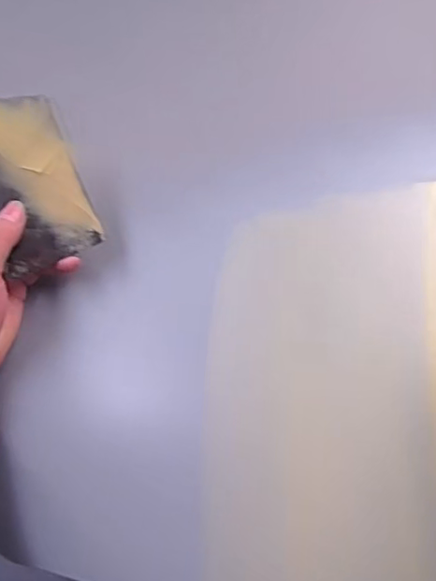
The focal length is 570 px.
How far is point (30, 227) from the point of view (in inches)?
15.01

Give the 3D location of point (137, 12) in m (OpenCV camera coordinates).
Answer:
(-0.127, -0.428, 0.896)

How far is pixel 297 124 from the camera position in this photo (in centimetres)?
107.0

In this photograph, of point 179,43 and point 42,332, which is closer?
point 42,332

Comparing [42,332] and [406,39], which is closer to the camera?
[42,332]

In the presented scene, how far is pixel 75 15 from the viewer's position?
83.0cm

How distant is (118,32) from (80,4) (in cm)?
6.8

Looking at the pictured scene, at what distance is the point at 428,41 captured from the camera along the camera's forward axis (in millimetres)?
1025

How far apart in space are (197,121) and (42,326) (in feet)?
2.23

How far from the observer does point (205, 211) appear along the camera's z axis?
3.410ft

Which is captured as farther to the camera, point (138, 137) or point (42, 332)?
point (138, 137)

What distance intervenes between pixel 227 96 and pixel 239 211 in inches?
8.05

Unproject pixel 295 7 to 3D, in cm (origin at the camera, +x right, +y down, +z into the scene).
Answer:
(12.7, -47.0, 98.7)

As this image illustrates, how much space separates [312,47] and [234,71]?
14.8 cm

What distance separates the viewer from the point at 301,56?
3.366 feet

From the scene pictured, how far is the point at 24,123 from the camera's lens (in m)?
0.37

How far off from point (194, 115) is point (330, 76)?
0.26m

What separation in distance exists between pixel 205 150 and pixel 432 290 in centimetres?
70.0

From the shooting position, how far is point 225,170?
107.2 cm

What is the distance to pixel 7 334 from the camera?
380 mm

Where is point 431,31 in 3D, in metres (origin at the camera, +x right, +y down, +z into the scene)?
(0.361, -0.439, 1.019)
